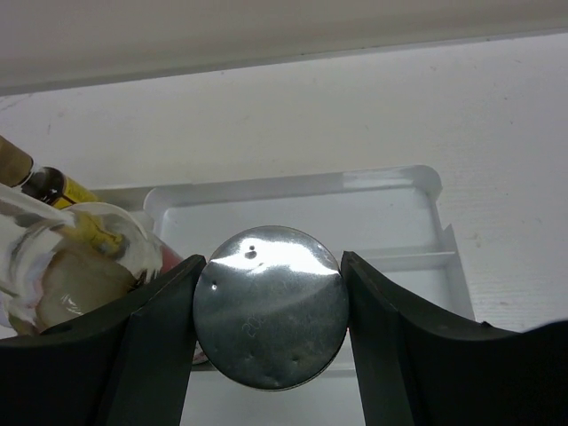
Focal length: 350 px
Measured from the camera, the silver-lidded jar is 11.6 centimetres away.
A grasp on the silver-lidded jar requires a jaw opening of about 5.2 centimetres.
